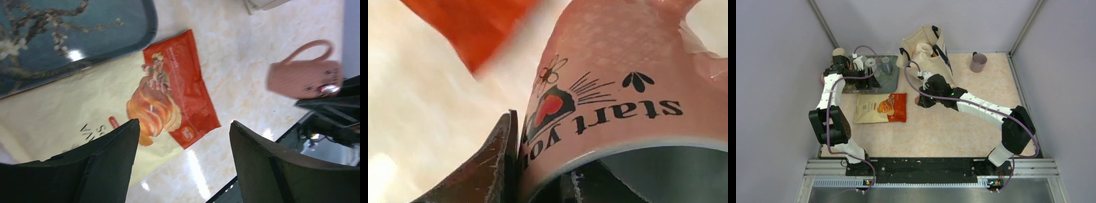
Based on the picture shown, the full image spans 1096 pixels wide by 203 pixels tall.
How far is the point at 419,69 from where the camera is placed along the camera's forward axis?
32.6 centimetres

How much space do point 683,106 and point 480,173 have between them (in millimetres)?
45

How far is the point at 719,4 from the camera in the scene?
0.250 metres

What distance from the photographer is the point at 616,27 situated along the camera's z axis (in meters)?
0.120

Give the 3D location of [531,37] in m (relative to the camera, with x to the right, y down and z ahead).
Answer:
(-0.011, -0.044, 0.292)

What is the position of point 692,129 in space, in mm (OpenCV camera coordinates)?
(29, 5, 86)

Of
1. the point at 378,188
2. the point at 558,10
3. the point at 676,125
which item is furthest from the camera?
the point at 378,188

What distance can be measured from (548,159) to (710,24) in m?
0.191

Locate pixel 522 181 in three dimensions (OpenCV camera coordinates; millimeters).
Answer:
(-6, 19, 105)

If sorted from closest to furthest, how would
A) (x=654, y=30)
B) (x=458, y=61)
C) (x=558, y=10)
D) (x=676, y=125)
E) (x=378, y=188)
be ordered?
(x=676, y=125)
(x=654, y=30)
(x=558, y=10)
(x=458, y=61)
(x=378, y=188)

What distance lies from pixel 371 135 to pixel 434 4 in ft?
0.423

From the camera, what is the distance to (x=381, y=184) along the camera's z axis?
350mm

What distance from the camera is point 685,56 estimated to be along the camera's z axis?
10.8cm

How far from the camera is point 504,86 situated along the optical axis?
0.304m

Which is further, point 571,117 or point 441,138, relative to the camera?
point 441,138

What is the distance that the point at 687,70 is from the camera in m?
0.102

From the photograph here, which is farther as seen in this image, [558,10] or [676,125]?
[558,10]

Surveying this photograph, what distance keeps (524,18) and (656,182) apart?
0.174 m

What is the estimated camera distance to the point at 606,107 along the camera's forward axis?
0.316 feet

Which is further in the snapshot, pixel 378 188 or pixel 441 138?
pixel 378 188

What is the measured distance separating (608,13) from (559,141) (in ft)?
0.157

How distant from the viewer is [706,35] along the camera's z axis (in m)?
0.254

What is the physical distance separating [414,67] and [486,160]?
245 mm
